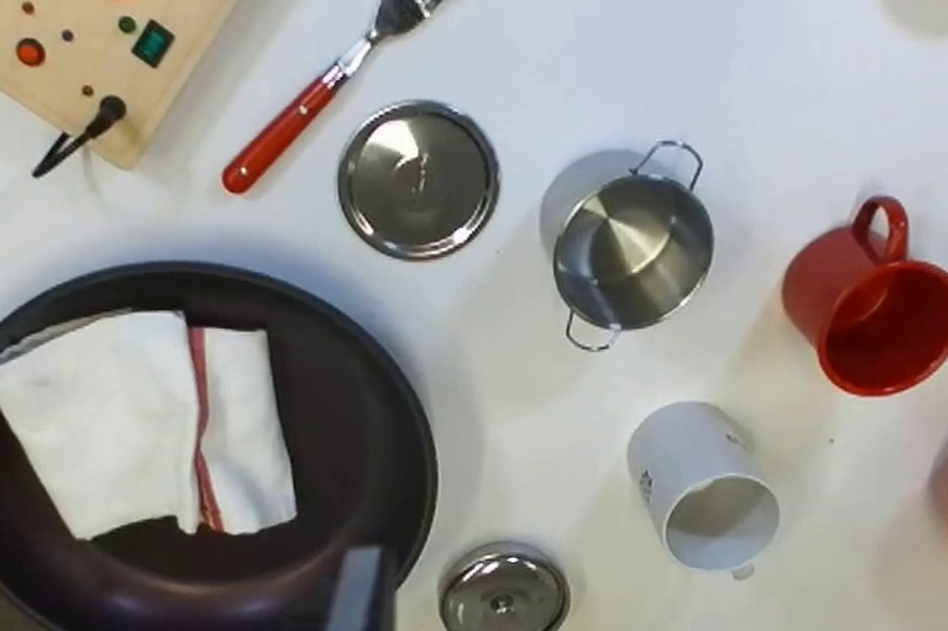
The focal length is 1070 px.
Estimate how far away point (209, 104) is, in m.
0.62
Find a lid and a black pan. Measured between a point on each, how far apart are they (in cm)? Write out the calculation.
Lid: at (418, 171), depth: about 65.1 cm
Black pan: at (171, 598), depth: about 78.5 cm
Difference in the image plane: about 33.4 cm
Depth difference = 78.5 - 65.1 = 13.4 cm
Total distance = sqrt(difference in the image plane^2 + depth difference^2) = sqrt(33.4^2 + 13.4^2) = 36.0 cm
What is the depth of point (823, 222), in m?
0.70
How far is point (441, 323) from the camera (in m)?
0.71
